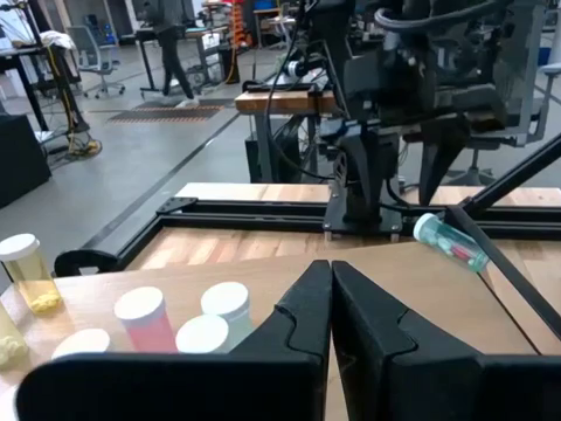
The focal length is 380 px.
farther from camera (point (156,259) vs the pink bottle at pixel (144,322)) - point (156,259)
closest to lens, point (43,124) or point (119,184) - point (119,184)
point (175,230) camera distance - 0.69 m
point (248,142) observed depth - 2.16 m
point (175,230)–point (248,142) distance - 1.52 m
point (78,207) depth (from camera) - 2.88 m
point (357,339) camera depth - 0.07 m
